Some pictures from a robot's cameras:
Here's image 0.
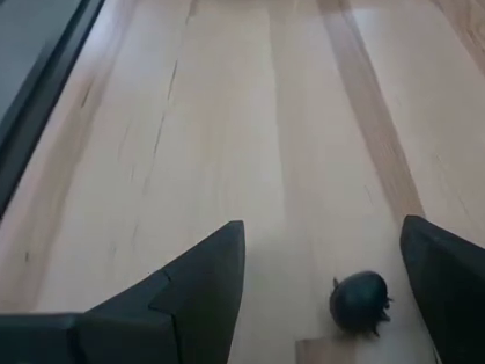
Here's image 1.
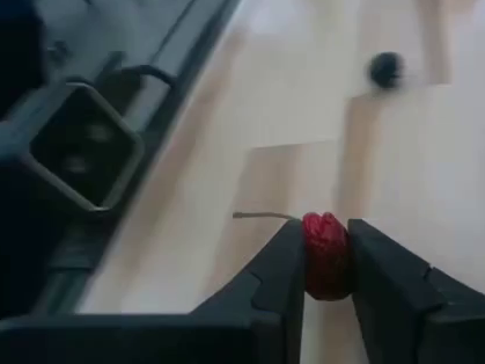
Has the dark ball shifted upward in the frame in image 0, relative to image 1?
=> no
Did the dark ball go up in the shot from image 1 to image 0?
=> no
